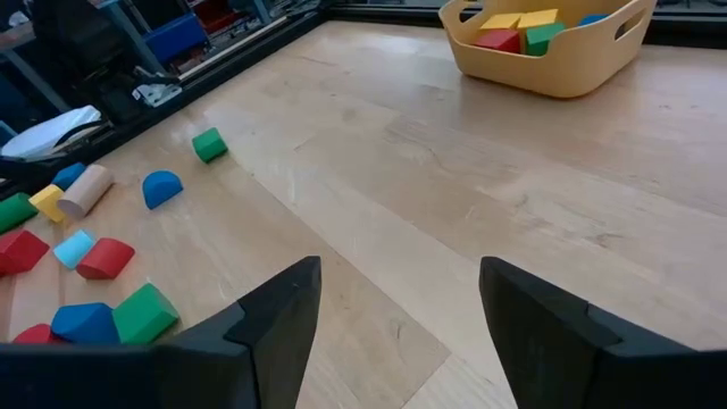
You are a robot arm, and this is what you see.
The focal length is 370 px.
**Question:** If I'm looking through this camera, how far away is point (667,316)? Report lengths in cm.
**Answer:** 15.8 centimetres

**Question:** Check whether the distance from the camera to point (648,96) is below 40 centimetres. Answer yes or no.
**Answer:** yes

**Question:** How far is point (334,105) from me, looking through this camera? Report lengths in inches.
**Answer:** 16.1 inches

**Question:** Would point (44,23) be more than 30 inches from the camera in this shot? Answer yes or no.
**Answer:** no

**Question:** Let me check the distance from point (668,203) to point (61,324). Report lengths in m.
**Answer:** 0.370 metres

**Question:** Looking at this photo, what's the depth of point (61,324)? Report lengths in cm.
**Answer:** 24.0 centimetres

